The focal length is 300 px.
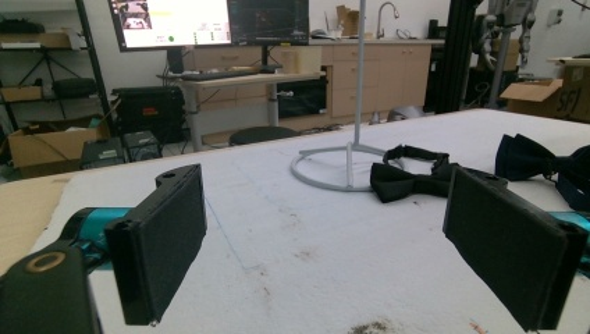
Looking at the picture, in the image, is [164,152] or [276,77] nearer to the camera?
[276,77]

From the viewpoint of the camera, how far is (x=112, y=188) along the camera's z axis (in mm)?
325

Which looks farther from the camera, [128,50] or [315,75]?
[315,75]

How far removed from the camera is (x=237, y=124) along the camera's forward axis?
2051mm

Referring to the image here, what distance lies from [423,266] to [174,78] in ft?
5.255

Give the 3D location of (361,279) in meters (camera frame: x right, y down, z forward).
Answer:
(0.041, 0.071, 0.190)

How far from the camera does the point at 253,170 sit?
36.3 centimetres

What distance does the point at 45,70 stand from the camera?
2482mm

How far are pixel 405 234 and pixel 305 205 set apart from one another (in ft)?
0.301

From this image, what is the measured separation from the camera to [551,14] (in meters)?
3.432

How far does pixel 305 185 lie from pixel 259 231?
0.093 m

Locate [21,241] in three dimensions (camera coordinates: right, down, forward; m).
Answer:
(-0.223, 0.061, 0.245)

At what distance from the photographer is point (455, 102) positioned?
7.497ft

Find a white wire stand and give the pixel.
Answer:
[334,163]

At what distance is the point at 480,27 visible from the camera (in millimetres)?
3050

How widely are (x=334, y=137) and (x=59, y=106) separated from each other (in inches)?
113.79

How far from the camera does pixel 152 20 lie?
1455mm

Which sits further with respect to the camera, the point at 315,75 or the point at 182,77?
the point at 315,75
